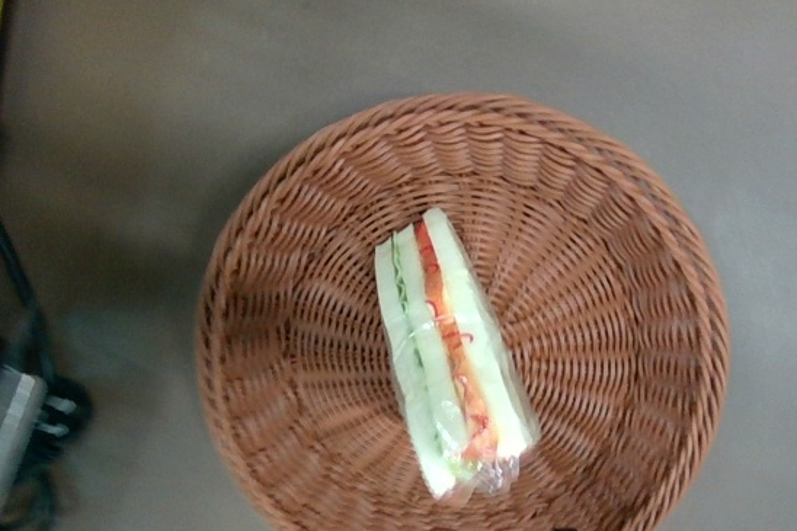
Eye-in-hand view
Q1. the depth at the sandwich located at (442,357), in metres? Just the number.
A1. 0.26

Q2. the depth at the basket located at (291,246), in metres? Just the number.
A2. 0.32

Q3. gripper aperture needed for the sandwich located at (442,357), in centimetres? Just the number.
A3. 5

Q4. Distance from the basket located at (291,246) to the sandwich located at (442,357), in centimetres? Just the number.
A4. 12

